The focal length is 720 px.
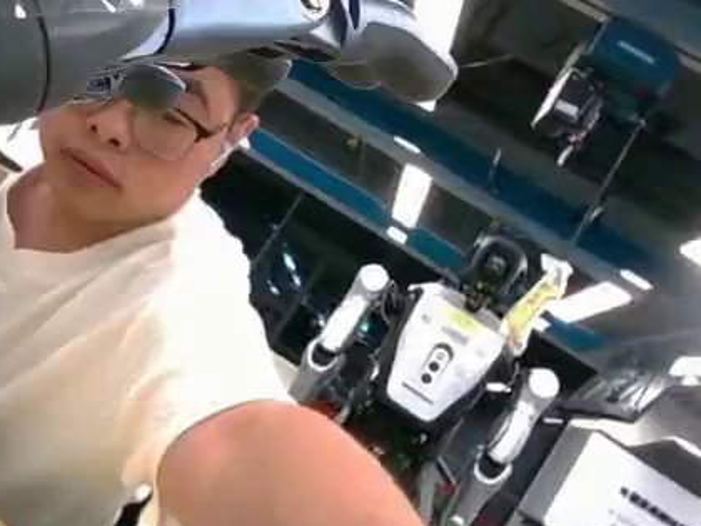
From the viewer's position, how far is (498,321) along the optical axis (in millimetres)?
2094

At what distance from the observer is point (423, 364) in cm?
202.5

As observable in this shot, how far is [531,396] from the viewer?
6.768 ft

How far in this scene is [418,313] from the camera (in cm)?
205.4

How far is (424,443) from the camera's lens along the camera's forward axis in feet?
6.919
